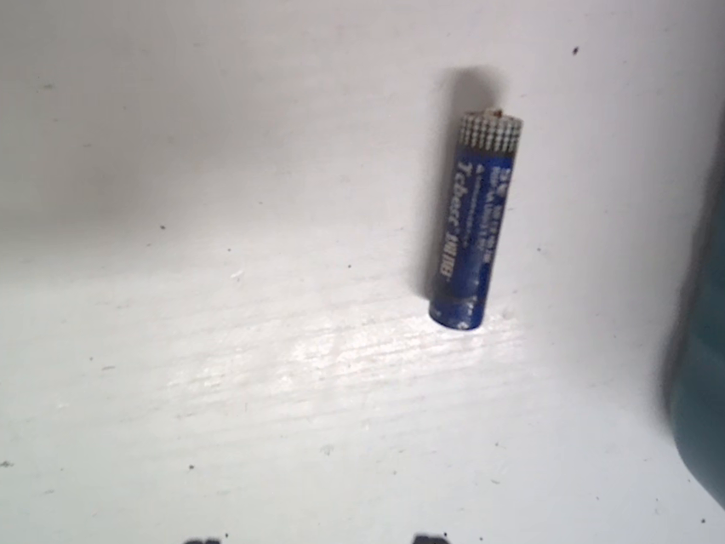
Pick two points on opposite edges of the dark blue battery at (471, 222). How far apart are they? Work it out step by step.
Actual span ≈ 4.8 cm
Edges: (452, 328), (492, 109)
Span in the image = sqrt((492 - 452)^2 + (328 - 109)^2) = 223 px
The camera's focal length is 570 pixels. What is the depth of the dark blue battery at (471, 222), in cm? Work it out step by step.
Distance from the camera = focal length * actual span / span in the image = 570 * 4.8 / 223 = 12.3 cm
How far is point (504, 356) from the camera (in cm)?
15.8
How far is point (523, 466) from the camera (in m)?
0.17
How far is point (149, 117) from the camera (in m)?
0.12
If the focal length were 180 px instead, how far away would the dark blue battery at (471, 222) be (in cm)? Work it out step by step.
Distance from the camera = focal length * actual span / span in the image = 180 * 4.8 / 223 = 3.9 cm
